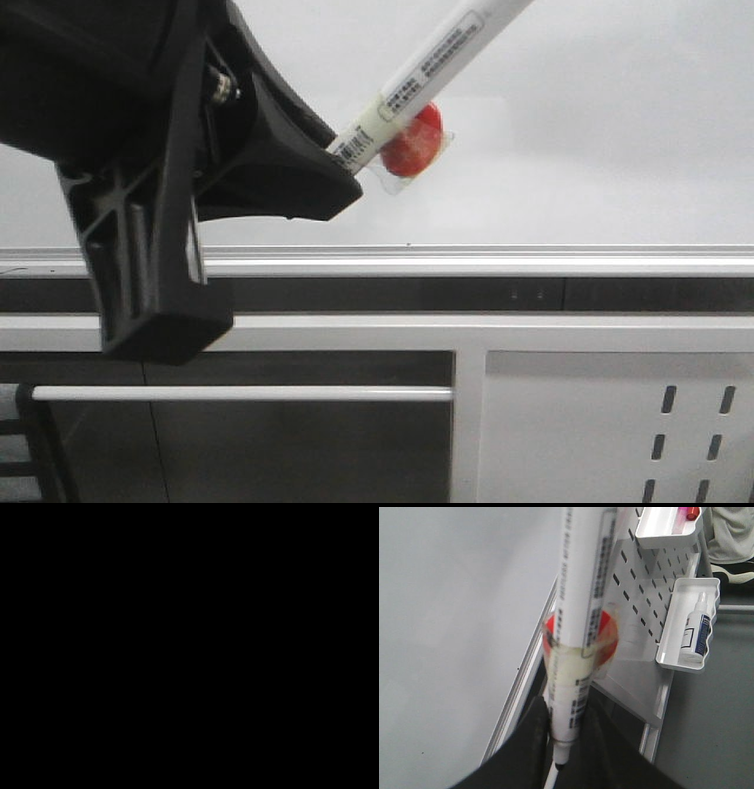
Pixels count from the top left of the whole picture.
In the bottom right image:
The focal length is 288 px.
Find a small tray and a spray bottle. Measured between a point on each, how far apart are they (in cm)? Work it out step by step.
Small tray: at (669, 662), depth ≈ 55.2 cm
Spray bottle: at (696, 633), depth ≈ 53.1 cm
Offset in the image plane ≈ 7.0 cm
Depth offset = 55.2 − 53.1 = 2.1 cm
Straight-line distance = √(offset in the image plane² + depth offset²) = √(7.0² + 2.1²) = 7.3 cm
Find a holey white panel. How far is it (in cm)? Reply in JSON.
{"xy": [642, 595], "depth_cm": 48.9}
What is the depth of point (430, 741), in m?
0.20
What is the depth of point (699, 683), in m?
0.96
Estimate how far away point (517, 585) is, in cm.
25.0
